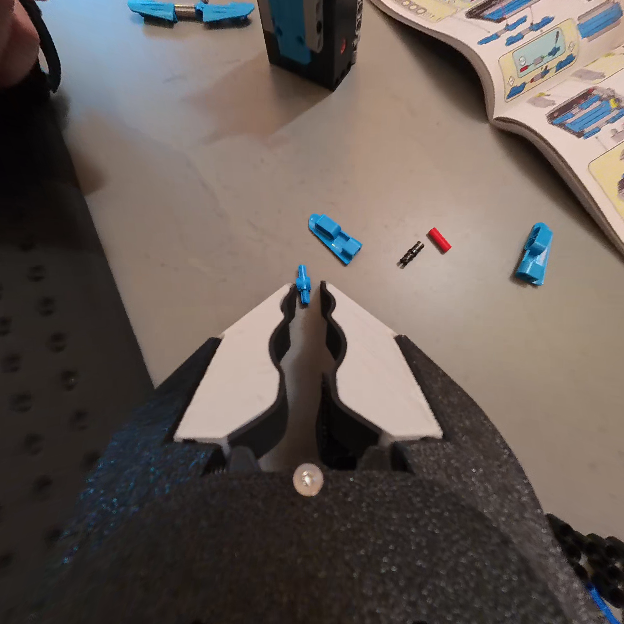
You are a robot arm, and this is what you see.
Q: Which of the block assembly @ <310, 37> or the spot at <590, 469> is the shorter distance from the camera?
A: The spot at <590, 469>
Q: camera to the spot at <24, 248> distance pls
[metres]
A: 0.148 metres
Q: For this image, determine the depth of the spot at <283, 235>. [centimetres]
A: 16.4 centimetres
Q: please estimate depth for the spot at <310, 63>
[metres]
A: 0.176 metres
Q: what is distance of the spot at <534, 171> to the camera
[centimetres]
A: 16.4 centimetres
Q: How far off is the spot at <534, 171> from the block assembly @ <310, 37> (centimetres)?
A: 15.9 centimetres
